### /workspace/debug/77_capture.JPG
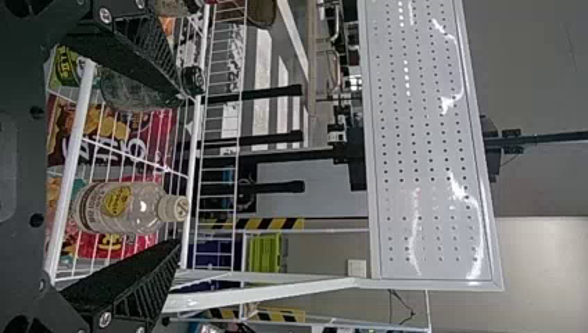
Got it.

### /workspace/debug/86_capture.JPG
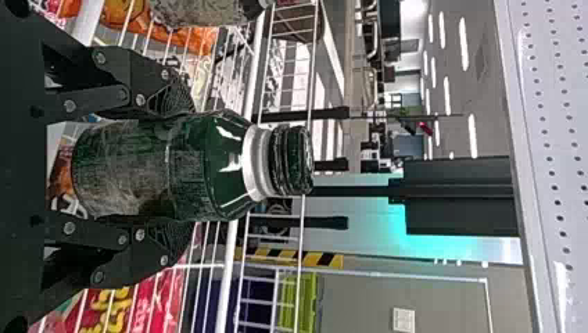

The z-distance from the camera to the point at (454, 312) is 6 feet.
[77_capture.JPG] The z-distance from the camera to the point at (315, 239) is 7 feet.
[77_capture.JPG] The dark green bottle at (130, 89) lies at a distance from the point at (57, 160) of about 1 foot.
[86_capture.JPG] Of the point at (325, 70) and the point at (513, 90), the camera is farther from the point at (325, 70).
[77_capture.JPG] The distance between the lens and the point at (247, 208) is 8 feet.
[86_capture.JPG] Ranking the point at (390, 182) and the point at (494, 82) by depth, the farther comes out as the point at (494, 82).
